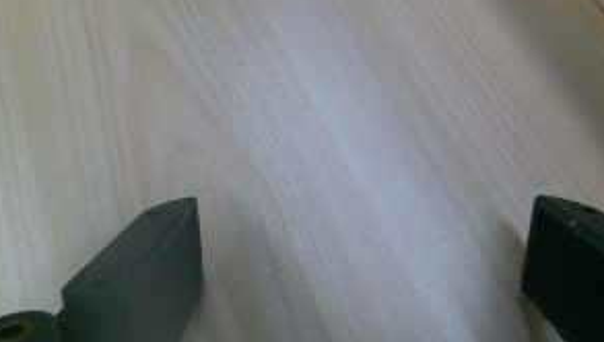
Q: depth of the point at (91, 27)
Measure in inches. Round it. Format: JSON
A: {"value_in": 5}
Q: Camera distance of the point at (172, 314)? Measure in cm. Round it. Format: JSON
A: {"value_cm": 8}
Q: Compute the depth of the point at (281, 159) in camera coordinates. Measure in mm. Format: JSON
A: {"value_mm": 116}
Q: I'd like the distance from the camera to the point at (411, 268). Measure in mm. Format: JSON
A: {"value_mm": 102}
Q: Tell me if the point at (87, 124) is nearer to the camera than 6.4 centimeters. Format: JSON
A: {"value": false}
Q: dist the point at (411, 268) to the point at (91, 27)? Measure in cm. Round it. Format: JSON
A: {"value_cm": 12}
